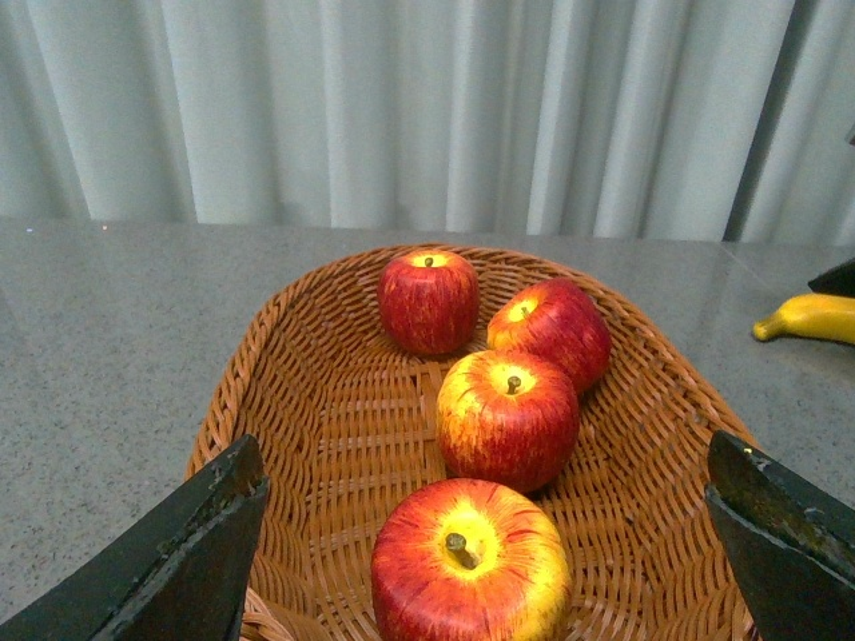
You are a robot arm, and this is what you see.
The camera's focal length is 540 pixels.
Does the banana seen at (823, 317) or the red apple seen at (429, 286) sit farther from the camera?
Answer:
the banana
